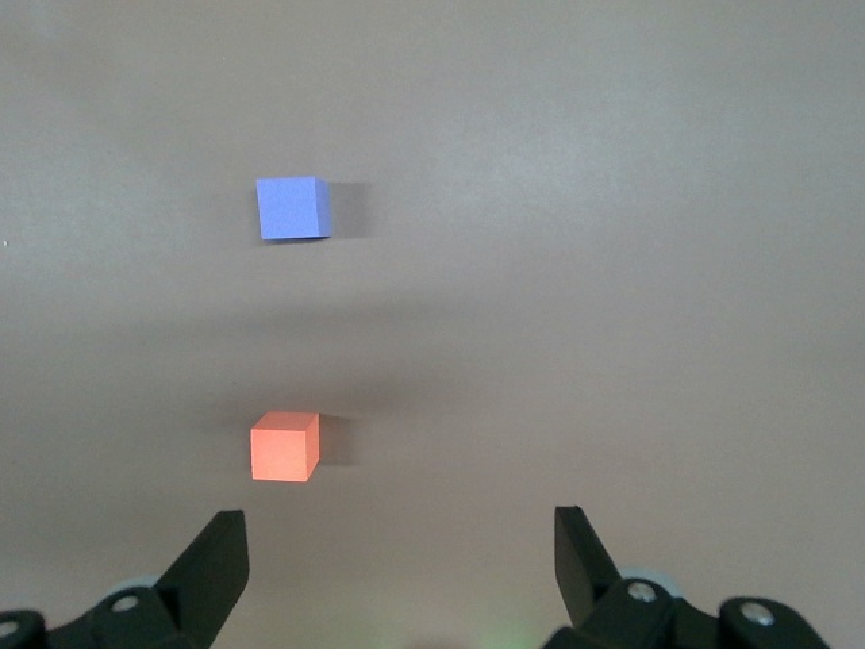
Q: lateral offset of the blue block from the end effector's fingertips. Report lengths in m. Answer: 0.130 m to the left.
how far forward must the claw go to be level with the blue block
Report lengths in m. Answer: 0.383 m.
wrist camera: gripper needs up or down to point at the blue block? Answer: Up.
